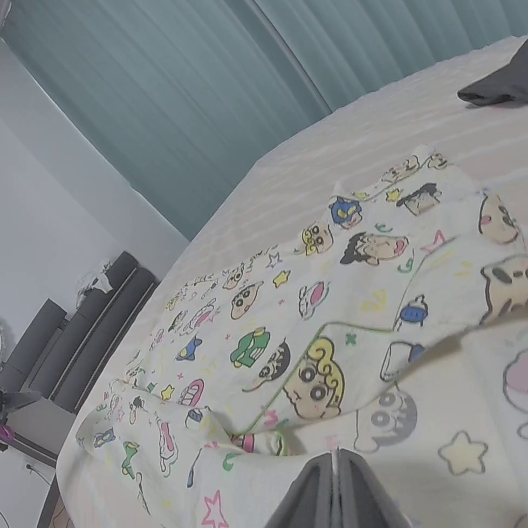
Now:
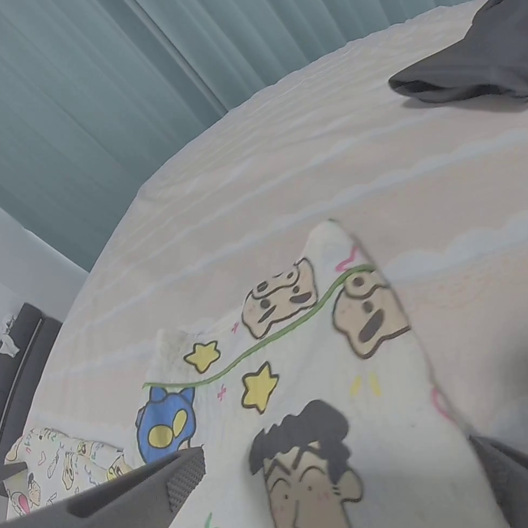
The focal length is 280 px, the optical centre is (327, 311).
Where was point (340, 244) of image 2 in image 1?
[428, 151]
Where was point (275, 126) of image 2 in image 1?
[383, 118]
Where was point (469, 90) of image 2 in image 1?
[497, 98]
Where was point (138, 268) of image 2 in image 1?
[283, 193]
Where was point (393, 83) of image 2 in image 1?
[460, 94]
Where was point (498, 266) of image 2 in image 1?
[488, 154]
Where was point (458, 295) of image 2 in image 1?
[472, 162]
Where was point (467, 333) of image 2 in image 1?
[473, 169]
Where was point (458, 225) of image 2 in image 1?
[477, 146]
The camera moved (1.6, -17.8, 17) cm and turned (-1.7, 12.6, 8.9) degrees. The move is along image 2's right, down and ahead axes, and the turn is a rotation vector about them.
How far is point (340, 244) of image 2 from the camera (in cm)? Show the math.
In image 1: (428, 151)
Lens distortion: too large to triangulate
Depth ≈ 13.5 cm
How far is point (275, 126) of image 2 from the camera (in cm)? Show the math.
In image 1: (383, 118)
Lens distortion: too large to triangulate
Depth ≈ 37.5 cm
